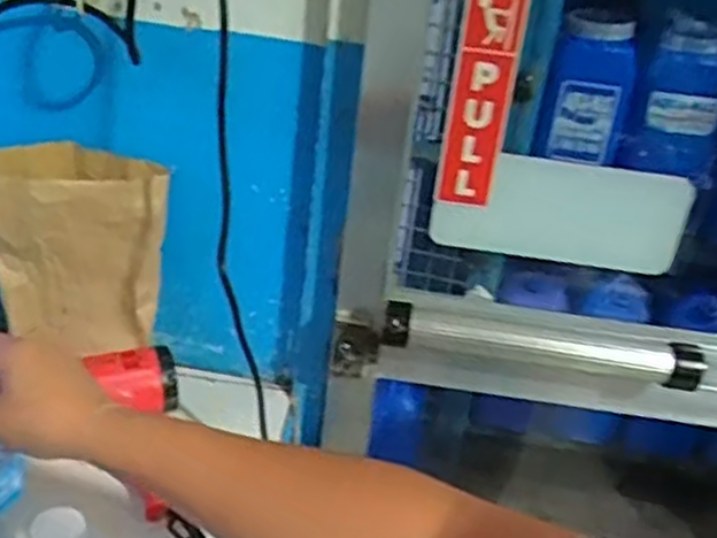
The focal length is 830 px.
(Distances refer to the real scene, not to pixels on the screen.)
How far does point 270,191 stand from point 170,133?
11.3 centimetres

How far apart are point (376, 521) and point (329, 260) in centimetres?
43.1

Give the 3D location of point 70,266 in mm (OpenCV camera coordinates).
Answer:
(-288, -3, 828)

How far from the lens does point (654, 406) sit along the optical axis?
0.851 meters

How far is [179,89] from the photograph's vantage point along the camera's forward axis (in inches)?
30.70

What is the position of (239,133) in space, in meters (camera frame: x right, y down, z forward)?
(-0.117, -0.133, 0.818)

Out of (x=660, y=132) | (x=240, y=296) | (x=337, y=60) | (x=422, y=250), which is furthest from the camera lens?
(x=660, y=132)

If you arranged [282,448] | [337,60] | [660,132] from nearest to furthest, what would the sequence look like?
[282,448]
[337,60]
[660,132]

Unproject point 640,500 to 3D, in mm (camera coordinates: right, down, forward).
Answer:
(697, 572, 2080)

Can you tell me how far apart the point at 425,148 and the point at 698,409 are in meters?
0.935

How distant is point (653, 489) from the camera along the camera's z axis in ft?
6.749

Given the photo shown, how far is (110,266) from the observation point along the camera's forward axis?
32.95 inches

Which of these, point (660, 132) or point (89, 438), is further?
point (660, 132)

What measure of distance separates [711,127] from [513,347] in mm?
1030

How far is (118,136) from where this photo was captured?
32.66 inches

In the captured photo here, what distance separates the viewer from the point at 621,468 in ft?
6.678

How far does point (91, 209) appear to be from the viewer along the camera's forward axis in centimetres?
79.0

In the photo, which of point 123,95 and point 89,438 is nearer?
point 89,438

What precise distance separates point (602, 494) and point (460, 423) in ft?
1.387

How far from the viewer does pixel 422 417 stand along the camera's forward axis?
199.0cm

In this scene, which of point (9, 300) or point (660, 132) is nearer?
point (9, 300)

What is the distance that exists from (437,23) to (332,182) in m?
0.923

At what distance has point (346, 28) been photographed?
723 millimetres
